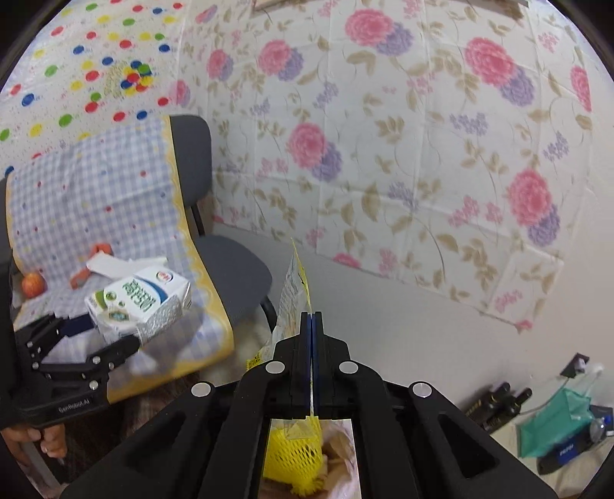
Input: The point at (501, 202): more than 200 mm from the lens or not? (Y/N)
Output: Y.
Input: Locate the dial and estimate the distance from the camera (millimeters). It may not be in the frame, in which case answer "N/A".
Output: N/A
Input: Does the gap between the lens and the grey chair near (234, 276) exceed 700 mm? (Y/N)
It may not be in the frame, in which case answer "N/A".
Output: N.
